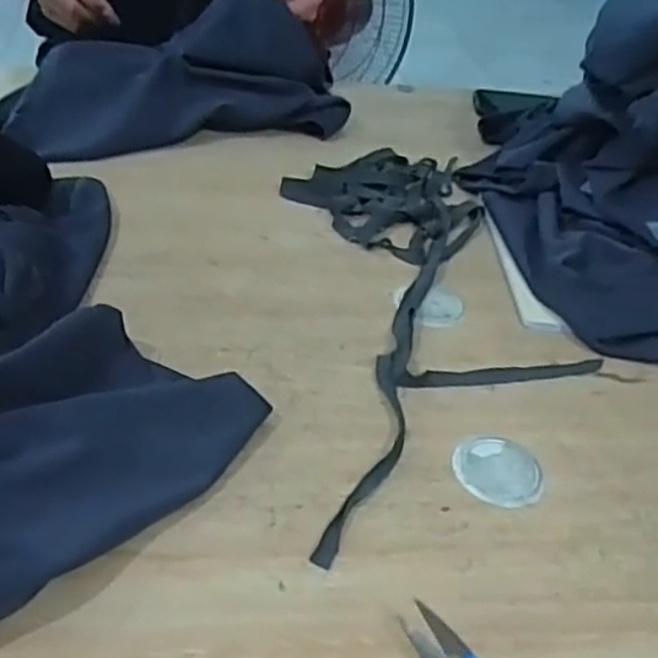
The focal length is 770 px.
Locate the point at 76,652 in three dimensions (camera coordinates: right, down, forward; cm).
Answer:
(-14.6, 18.8, 42.5)

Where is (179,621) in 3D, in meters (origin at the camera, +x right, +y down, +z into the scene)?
(-0.089, 0.175, 0.444)

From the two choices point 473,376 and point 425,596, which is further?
point 473,376

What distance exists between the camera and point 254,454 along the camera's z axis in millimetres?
553

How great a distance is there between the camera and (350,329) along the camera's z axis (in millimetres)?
681

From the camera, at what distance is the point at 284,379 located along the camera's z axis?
24.18 inches

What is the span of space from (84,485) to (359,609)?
0.626ft

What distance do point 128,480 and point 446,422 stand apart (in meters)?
0.252

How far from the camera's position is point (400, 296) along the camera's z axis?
2.377 ft

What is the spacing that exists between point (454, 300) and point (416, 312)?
4.6 centimetres

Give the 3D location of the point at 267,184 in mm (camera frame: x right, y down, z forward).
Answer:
(-70, -159, 856)

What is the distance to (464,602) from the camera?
1.581 ft

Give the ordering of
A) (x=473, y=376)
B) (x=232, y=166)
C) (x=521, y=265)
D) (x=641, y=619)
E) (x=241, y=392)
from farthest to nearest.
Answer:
(x=232, y=166), (x=521, y=265), (x=473, y=376), (x=241, y=392), (x=641, y=619)

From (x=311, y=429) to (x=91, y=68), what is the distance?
54.3 centimetres

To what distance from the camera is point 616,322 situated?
0.720 metres

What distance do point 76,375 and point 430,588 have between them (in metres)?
0.289

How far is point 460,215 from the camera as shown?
84.3 centimetres

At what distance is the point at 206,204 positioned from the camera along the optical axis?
0.814 metres

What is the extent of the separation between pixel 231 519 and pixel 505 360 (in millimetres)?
294

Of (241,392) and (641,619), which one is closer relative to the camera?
(641,619)

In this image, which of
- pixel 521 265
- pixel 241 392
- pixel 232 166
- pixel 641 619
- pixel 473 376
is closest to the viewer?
pixel 641 619

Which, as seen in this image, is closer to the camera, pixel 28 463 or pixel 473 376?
pixel 28 463

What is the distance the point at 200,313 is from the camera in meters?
0.669
